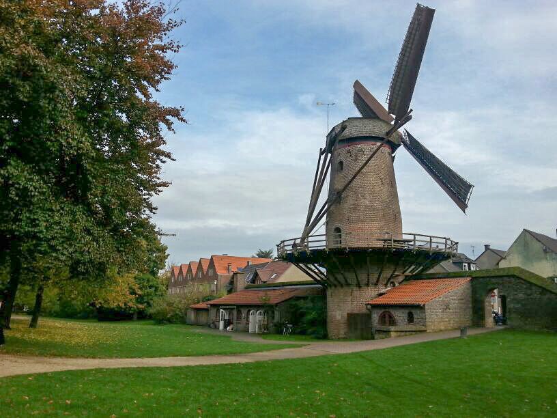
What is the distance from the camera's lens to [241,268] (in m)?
66.4

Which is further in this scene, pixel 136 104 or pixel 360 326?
pixel 360 326

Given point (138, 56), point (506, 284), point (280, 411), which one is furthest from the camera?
point (506, 284)

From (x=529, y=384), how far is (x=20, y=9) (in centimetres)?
1623

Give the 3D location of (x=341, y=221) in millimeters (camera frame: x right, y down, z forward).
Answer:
(3627, 725, 26906)

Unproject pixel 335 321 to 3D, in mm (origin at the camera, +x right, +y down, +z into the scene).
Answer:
(3280, 6462, 26953)

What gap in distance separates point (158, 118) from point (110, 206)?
11.5ft

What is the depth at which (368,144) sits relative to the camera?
27.3 meters

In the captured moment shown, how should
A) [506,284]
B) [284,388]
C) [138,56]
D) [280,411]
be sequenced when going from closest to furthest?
[280,411] → [284,388] → [138,56] → [506,284]

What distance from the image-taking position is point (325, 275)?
27.2m

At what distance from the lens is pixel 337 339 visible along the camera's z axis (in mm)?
26266

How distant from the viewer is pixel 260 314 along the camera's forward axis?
3428cm

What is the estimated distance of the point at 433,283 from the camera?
26375 mm

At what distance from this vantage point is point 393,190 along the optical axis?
2772cm

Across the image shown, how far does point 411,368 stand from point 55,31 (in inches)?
564

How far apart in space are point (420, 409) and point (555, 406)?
2892 millimetres

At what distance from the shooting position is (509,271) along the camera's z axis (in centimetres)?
2381

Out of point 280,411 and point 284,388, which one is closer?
point 280,411

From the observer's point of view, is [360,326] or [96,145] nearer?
[96,145]

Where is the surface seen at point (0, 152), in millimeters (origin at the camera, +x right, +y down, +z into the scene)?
(-7563, -1531, 12734)

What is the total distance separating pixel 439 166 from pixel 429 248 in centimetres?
558

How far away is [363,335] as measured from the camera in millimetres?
25891

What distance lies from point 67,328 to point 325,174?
70.0ft
